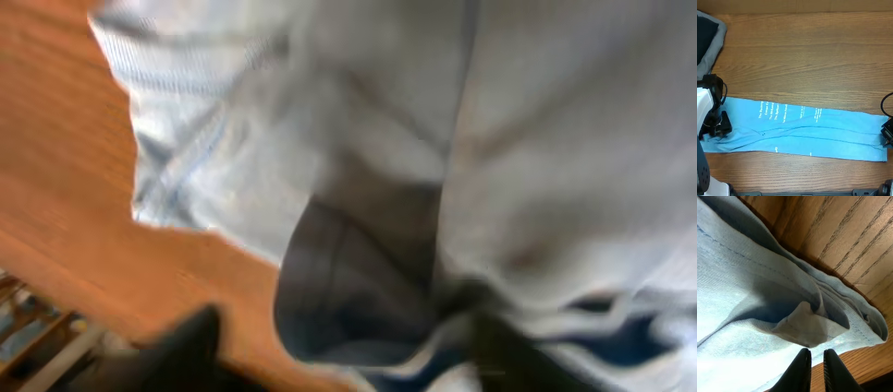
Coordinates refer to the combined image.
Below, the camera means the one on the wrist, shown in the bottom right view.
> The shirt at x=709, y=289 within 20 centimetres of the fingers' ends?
yes
